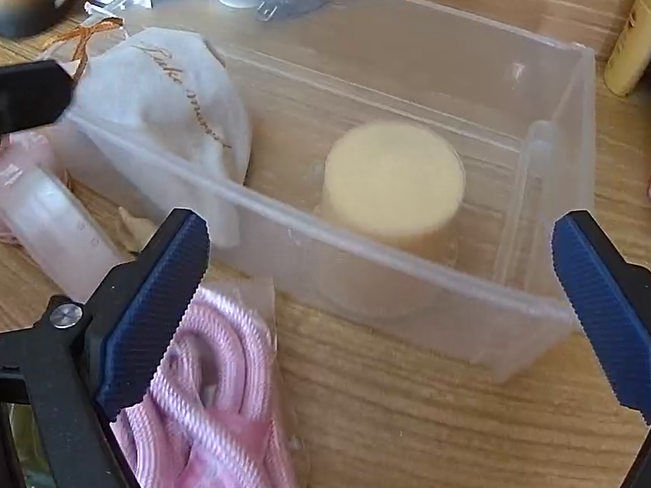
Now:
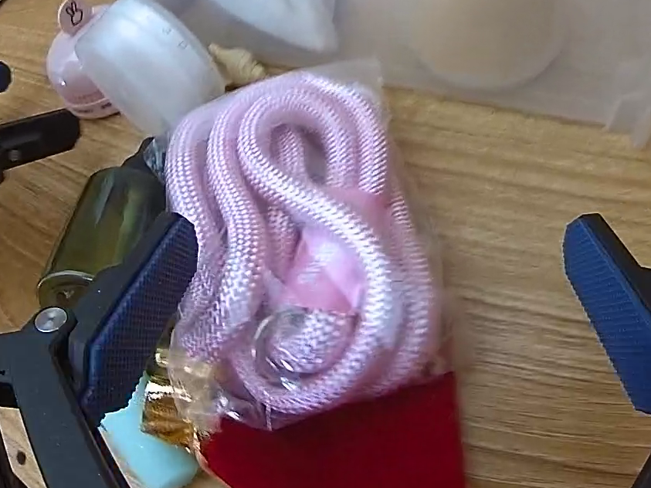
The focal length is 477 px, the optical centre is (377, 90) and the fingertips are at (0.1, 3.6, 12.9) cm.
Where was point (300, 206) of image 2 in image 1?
[192, 430]
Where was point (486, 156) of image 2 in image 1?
[359, 376]
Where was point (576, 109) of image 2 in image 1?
[447, 345]
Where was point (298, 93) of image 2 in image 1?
[198, 314]
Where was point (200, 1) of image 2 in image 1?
[116, 175]
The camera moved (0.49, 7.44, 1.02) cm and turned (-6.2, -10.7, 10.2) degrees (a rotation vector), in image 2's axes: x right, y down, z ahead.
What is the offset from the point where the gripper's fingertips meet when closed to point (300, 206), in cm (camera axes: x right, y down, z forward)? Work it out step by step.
Same point in image 1: (192, 430)
Lens distortion: too large to triangulate
Depth by eye ≈ 13.0 cm
Right of the camera ≈ -2.2 cm
Down from the camera ≈ 3.3 cm
From the fingertips = (right, down, depth) - fingertips = (-2.2, 3.3, 13.0) - (0.1, 3.6, 12.9) = (-2.3, -0.3, 0.1) cm
If I closed now, would that point be between the fingertips? maybe
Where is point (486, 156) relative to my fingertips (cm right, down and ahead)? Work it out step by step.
Same point in image 1: (359, 376)
Lens distortion: too large to triangulate
Depth by eye ≈ 17.7 cm
Right of the camera ≈ 4.2 cm
Down from the camera ≈ 2.5 cm
From the fingertips = (right, down, depth) - fingertips = (4.2, 2.5, 17.7) - (0.1, 3.6, 12.9) = (4.1, -1.1, 4.8) cm
If I closed now, would that point be between the fingertips? no
